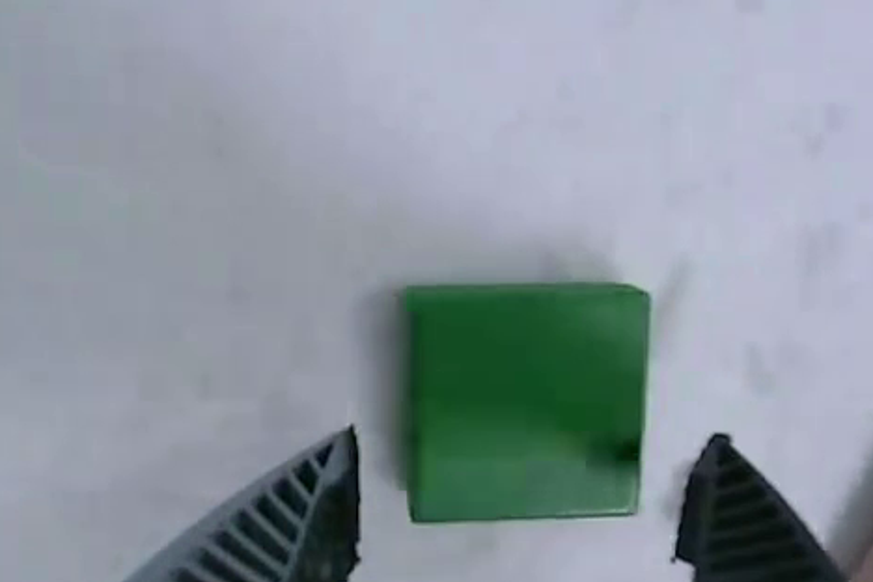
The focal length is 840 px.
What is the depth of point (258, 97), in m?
0.121
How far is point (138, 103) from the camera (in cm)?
12.0
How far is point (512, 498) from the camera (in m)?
0.127
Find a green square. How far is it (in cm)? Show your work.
Position in the image: (525, 400)
Edge pixels: (525, 284), (525, 519)
Span in the image = 519 - 284 = 235 px
Physical span ~ 3.6 cm
Depth = focal length * physical span / span in the image = 840 * 3.6 / 235 = 12.9 cm
